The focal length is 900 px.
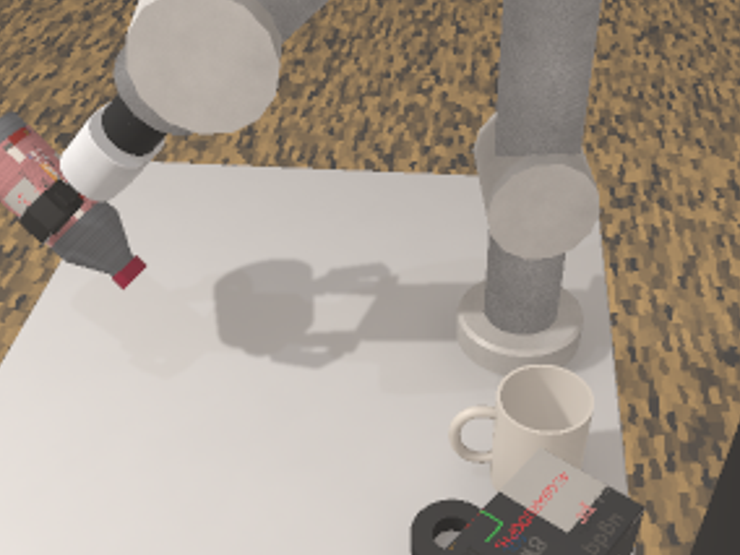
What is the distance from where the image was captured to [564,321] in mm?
854

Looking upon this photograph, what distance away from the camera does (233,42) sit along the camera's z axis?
57.0 cm

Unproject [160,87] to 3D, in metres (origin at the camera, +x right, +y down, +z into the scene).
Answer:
(-0.129, -0.116, 0.587)

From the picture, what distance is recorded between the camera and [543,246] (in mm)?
759

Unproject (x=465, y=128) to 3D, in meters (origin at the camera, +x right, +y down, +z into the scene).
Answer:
(0.292, -0.445, 2.786)

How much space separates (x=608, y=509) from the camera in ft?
1.264

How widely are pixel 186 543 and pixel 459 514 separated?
221mm

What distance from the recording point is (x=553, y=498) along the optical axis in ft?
1.284

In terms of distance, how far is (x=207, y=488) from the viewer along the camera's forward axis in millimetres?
758

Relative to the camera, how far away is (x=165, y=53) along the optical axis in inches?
22.58

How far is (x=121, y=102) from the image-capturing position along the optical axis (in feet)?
2.180

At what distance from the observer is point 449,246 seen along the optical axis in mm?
1012

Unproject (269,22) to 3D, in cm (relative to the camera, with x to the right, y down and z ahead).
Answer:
(-6.0, -15.4, 57.8)
